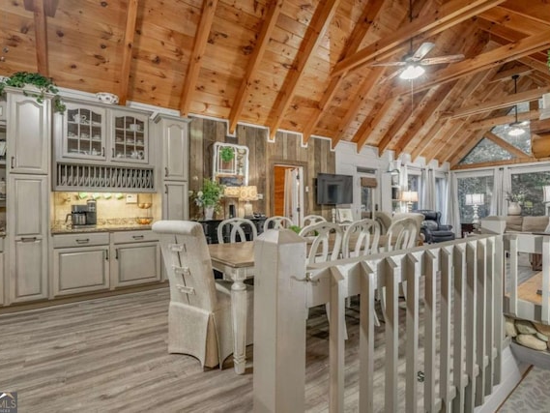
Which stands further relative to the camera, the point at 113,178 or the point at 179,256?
the point at 113,178

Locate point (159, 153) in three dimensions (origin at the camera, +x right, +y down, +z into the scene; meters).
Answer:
(-1.66, -0.76, 4.17)

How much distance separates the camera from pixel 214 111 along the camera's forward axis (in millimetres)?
5206

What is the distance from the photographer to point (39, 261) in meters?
3.24

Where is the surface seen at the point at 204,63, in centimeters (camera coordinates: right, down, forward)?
(-110, -222, 453)

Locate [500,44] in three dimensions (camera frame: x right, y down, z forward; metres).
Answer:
(5.10, -3.67, 6.87)

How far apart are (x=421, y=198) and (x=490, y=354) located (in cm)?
882

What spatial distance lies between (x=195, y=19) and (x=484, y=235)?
4302 millimetres

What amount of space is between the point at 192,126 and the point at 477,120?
333 inches

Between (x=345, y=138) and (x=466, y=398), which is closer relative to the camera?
(x=466, y=398)

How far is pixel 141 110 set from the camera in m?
4.09

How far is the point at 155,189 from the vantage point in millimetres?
4194

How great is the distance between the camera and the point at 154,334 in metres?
2.61

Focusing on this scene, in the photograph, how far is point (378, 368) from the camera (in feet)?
6.69

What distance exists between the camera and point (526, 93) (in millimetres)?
6840

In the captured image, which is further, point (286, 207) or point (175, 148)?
point (286, 207)

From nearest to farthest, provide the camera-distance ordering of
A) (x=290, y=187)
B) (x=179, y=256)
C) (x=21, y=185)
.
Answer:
(x=179, y=256) < (x=21, y=185) < (x=290, y=187)

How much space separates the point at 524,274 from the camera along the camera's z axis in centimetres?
506

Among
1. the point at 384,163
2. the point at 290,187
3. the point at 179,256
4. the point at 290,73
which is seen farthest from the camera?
the point at 384,163

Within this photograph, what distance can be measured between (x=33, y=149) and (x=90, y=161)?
0.61 m

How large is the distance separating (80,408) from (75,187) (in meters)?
2.90

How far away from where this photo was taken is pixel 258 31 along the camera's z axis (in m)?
4.53

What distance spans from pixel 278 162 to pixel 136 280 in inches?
139
